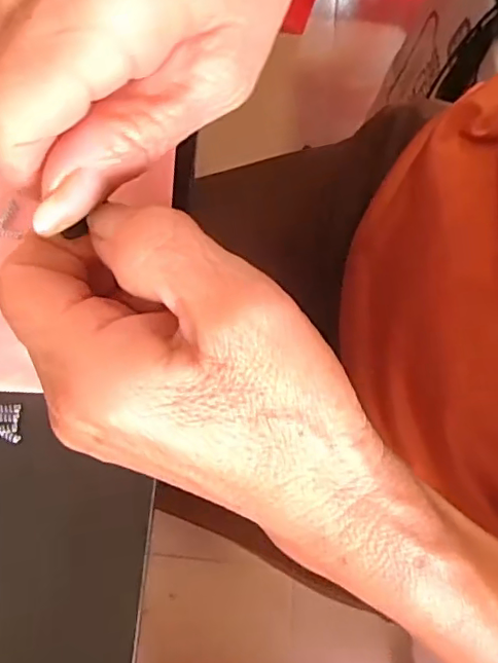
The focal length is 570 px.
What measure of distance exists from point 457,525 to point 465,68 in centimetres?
59.1

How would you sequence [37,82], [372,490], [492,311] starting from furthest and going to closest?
[492,311], [372,490], [37,82]

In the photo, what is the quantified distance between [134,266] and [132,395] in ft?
0.104

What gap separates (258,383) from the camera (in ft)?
0.448

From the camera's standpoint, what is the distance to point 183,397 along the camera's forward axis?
5.27 inches

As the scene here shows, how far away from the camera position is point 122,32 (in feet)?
0.405

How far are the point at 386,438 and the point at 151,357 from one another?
20.8cm

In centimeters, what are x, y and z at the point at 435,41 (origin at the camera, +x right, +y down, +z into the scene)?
(23.0, -36.3, 74.4)

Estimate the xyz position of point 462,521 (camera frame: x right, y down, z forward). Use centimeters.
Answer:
(6.3, 5.7, 17.7)

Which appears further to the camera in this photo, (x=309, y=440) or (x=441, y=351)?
(x=441, y=351)

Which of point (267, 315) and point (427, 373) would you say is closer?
point (267, 315)

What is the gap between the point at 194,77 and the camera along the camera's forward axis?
14.5 cm

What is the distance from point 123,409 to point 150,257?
0.037m

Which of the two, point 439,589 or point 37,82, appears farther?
point 439,589

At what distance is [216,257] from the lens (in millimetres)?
136

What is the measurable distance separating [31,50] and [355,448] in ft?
0.398

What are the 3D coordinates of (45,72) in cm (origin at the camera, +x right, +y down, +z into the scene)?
(-4.6, -5.8, 12.4)

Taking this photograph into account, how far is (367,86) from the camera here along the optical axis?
3.807 ft

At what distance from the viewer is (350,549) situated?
0.156 meters

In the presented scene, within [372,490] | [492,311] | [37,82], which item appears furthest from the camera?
[492,311]

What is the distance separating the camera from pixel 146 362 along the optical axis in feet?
0.433

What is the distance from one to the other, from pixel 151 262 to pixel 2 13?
0.066 m

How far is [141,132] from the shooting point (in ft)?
0.476
